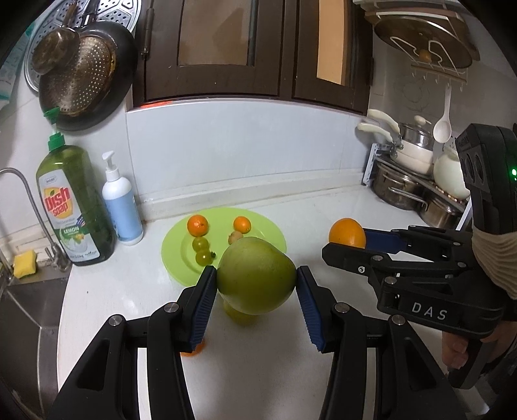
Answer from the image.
**Distance from the large green apple at (255, 276) to the green plate at (178, 256) in meters?**
about 0.257 metres

**Wider than 0.02 metres? I mean the large green apple at (255, 276). Yes or no?**
yes

**From the camera's point of view, is the dish soap bottle at (117, 191) or the large green apple at (255, 276) farther away?**
the dish soap bottle

